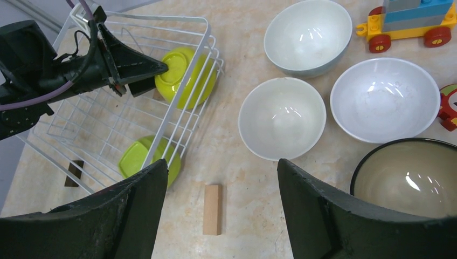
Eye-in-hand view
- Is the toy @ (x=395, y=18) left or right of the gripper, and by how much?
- It's 218 millimetres to the right.
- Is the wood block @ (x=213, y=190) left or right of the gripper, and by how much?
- It's 20 millimetres to the left.
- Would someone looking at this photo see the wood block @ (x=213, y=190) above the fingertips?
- No.
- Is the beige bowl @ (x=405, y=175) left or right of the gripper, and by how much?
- It's 224 millimetres to the right.
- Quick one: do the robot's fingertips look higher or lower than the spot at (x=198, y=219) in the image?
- The robot's fingertips are higher in the image.
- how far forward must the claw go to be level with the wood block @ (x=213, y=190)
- 88 millimetres.
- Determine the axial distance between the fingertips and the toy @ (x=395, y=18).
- Roughly 219 millimetres ahead of the tips.
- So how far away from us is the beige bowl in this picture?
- The depth is 286 millimetres.
